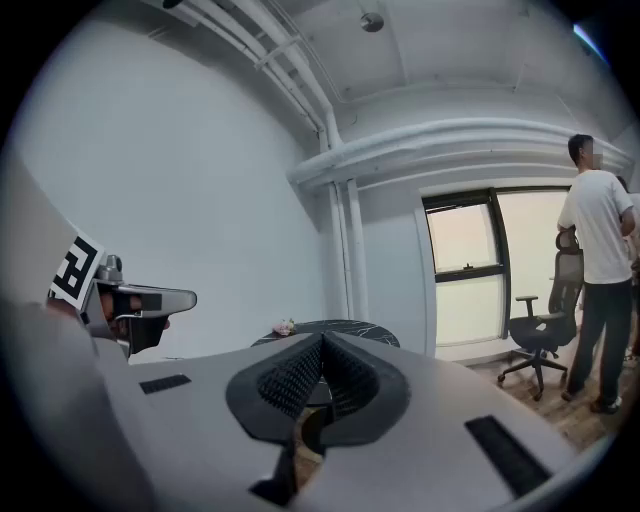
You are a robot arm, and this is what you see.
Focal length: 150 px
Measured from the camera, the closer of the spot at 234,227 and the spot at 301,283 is the spot at 234,227.
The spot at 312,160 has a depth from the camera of 126.5 cm.
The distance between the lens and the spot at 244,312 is 84.3 cm.
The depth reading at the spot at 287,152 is 143.7 cm.
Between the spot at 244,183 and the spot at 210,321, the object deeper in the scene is the spot at 244,183.
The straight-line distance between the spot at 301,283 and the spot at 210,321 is 85.9 cm.
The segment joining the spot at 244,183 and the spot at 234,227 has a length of 34.6 cm.
